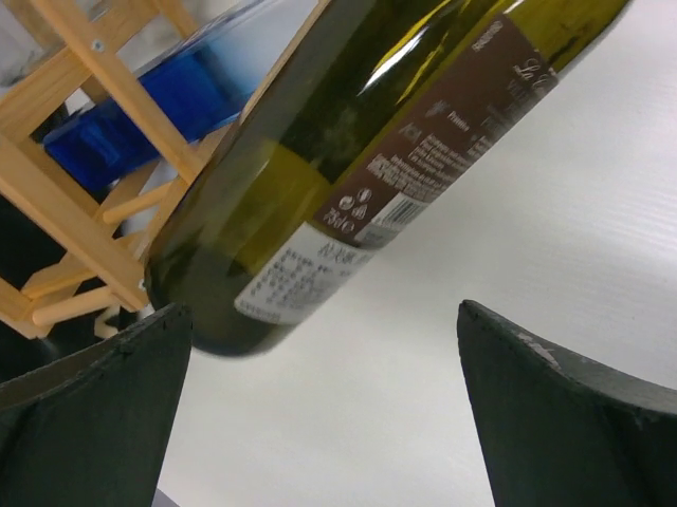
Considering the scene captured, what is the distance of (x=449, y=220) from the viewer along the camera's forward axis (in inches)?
13.25

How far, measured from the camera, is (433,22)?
0.127 meters

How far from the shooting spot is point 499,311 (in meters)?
0.323

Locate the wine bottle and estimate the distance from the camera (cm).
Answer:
(370, 138), 14.3 cm

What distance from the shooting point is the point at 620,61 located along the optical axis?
0.284 m

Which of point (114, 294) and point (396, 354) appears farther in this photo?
point (396, 354)

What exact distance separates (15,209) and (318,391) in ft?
1.059

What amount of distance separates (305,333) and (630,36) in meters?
0.314

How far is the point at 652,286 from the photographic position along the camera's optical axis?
0.922 feet

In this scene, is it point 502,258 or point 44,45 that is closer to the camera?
point 502,258

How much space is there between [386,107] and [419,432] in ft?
0.937

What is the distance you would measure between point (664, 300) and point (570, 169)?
0.098 m

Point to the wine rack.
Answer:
[33,180]

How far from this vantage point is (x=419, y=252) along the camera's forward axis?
348 mm

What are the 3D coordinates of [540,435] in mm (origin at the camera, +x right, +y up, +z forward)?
(41, -37, 94)

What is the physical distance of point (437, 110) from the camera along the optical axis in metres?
0.136

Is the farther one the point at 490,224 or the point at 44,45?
the point at 44,45

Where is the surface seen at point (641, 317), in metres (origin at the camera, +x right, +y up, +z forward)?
(0.187, -0.040, 0.284)

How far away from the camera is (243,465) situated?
1.432 feet
